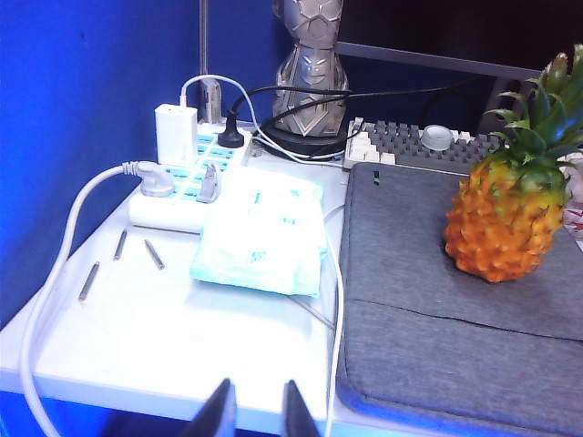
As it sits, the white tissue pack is 5.3 centimetres tall.
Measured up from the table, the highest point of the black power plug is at 7.6 centimetres.
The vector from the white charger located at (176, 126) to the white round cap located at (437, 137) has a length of 39.8 centimetres.
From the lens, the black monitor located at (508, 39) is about 55.6 centimetres away.
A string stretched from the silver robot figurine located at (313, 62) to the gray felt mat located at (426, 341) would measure 45.1 centimetres.
